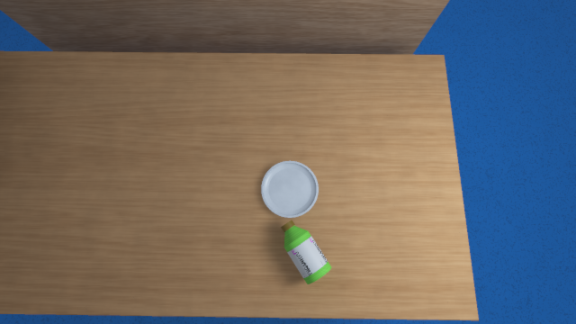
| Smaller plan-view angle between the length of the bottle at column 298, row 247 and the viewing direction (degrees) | 32 |
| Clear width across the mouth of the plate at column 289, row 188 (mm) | 126 |
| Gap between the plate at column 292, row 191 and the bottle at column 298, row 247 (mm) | 13 |
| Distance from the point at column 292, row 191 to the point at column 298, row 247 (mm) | 142 |
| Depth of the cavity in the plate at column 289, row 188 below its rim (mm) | 9 |
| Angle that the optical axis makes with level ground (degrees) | 76 |
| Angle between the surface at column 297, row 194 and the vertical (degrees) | 90 |
